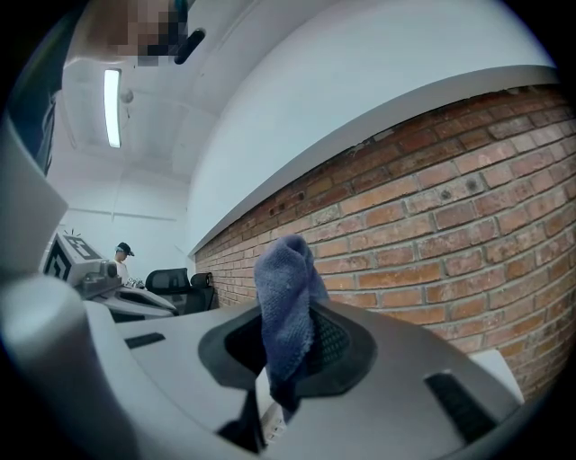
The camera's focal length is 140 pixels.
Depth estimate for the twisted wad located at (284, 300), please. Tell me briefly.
About 79 millimetres.
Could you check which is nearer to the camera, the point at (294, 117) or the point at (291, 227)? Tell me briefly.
Pretty sure it's the point at (294, 117).
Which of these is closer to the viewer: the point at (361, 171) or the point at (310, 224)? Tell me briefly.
The point at (361, 171) is in front.
